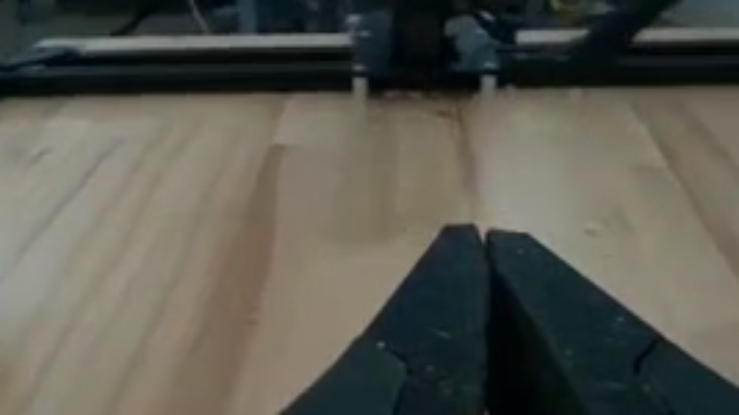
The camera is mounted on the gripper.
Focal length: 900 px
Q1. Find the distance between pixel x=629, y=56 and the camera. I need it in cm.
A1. 77.1cm

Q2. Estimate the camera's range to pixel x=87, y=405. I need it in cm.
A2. 39.8cm

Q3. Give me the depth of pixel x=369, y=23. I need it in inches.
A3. 30.9in

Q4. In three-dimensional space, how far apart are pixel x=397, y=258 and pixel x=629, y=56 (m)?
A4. 0.377m

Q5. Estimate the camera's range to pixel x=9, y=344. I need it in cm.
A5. 44.2cm

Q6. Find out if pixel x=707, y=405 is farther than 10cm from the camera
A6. No

